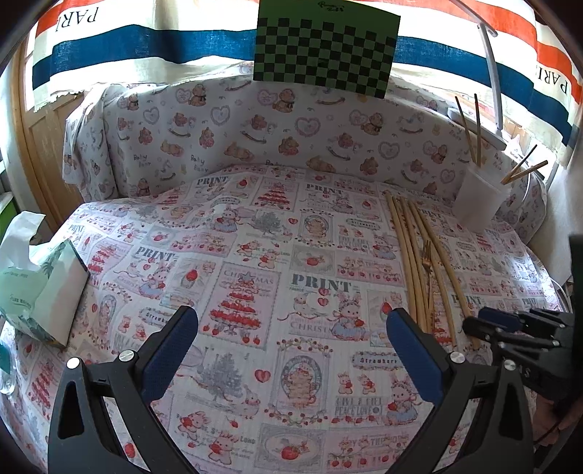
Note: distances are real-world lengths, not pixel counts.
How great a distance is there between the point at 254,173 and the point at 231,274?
0.180m

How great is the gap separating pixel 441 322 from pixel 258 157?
330mm

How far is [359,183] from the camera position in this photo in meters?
0.332

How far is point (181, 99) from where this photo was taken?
0.851ft

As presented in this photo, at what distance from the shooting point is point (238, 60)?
265 mm

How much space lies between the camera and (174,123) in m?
0.287

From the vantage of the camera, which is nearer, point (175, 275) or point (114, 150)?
point (175, 275)

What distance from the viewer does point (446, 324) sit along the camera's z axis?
0.551ft

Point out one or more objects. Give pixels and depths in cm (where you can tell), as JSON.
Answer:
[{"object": "tissue box", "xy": [44, 288]}, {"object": "printed tablecloth", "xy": [255, 263], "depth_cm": 20.4}]

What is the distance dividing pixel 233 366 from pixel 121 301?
4.60 inches

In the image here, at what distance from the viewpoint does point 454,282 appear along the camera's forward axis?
0.207 metres

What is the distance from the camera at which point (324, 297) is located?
0.184 meters

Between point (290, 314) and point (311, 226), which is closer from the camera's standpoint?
point (290, 314)

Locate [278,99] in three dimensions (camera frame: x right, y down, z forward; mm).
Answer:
(-16, -200, 266)

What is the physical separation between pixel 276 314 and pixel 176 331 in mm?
97

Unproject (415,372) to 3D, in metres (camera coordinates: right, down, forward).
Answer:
(0.050, 0.051, 0.067)

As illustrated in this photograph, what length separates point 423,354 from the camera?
66 mm

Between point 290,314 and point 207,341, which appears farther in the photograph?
point 290,314
